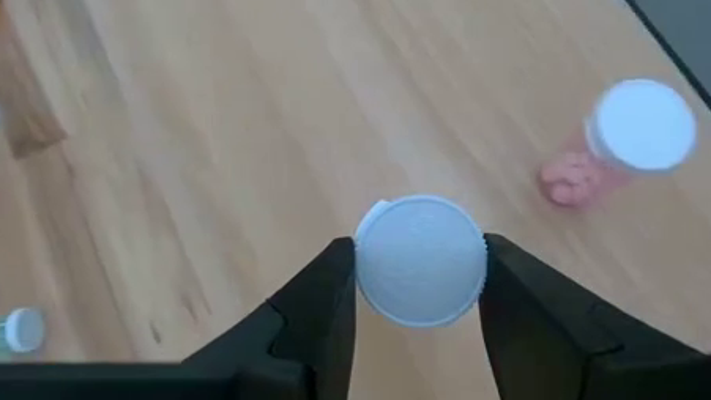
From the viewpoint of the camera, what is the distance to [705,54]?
117.1 cm

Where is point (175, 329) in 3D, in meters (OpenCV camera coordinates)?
(-0.116, 0.083, 0.335)

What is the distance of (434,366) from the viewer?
18.5cm

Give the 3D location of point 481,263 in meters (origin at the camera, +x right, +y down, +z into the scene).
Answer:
(0.024, 0.012, 0.098)

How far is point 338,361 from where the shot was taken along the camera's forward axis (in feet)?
0.290

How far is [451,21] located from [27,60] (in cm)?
33.5

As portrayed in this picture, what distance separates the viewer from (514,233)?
19.3 cm

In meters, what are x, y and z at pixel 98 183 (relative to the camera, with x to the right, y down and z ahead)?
(-0.179, -0.012, 0.358)

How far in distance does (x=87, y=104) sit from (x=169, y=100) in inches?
7.97

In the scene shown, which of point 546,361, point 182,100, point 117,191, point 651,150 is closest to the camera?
point 546,361

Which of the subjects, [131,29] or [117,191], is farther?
[117,191]

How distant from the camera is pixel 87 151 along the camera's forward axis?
0.364 metres

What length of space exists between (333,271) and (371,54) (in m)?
0.143

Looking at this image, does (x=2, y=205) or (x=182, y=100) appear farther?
(x=2, y=205)

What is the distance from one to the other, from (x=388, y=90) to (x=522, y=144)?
2.27 inches

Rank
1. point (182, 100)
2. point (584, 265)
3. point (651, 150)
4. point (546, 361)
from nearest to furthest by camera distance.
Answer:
point (546, 361) → point (651, 150) → point (584, 265) → point (182, 100)

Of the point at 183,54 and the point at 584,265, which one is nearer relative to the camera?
the point at 584,265

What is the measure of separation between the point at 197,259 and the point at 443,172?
0.207m

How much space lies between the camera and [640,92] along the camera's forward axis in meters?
0.138

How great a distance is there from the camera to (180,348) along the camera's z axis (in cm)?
33.3

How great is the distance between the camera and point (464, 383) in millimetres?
183

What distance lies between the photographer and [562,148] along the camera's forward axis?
0.199 m

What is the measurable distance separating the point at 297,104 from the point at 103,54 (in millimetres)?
249
